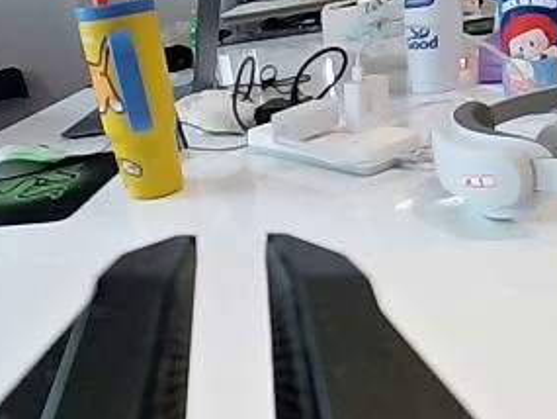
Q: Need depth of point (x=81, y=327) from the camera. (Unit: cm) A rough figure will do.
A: 7 centimetres
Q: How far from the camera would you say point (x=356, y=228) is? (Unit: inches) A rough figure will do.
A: 20 inches
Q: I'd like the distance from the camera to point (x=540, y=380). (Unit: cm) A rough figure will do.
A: 30 centimetres
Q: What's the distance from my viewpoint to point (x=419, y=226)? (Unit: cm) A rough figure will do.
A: 50 centimetres
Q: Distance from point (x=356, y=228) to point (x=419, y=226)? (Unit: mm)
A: 50 millimetres
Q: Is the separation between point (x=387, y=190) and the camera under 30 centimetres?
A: no
